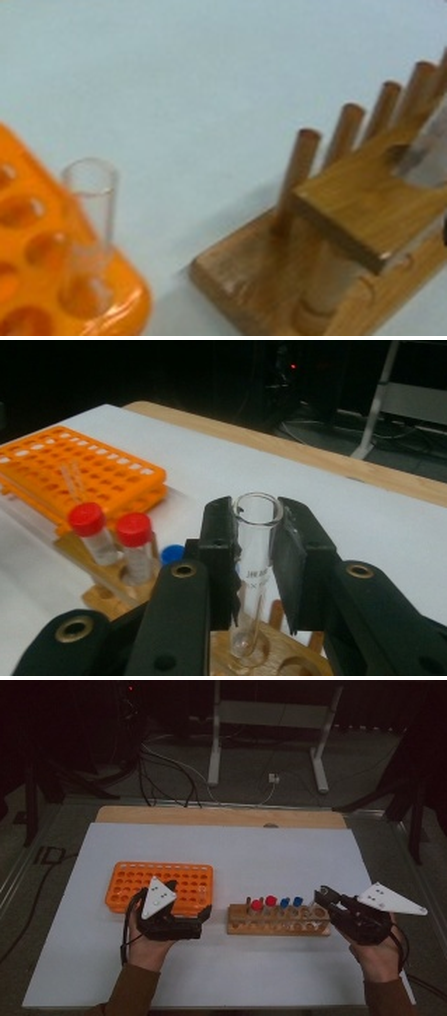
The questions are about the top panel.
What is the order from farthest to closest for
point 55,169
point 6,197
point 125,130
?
point 125,130
point 55,169
point 6,197

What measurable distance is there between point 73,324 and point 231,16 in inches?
12.81

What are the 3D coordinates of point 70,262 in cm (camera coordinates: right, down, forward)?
(-4.6, 2.8, 16.7)

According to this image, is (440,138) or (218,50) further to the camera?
(218,50)

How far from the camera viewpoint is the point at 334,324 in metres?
0.241

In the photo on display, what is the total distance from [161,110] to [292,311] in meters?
0.157

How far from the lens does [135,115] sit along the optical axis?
338mm

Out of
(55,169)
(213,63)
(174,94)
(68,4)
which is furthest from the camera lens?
(68,4)

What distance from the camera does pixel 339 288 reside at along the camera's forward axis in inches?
8.46

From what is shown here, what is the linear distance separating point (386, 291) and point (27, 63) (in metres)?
0.252

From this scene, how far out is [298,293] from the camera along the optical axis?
0.814 feet

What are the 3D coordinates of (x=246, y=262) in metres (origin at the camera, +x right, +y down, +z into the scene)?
(0.009, 0.041, 0.255)

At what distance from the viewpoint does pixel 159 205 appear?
28.9cm

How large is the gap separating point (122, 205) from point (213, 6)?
0.235 meters

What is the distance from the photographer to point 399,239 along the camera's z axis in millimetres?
183

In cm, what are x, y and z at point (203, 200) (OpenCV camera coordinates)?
(-1.2, 1.7, 29.8)

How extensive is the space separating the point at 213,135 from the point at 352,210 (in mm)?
160

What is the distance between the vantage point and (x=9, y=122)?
31.2 centimetres

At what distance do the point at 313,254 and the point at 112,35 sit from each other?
8.87 inches

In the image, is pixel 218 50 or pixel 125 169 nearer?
pixel 125 169

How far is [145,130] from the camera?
1.082ft

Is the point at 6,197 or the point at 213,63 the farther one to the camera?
the point at 213,63

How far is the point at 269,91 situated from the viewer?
1.255 ft
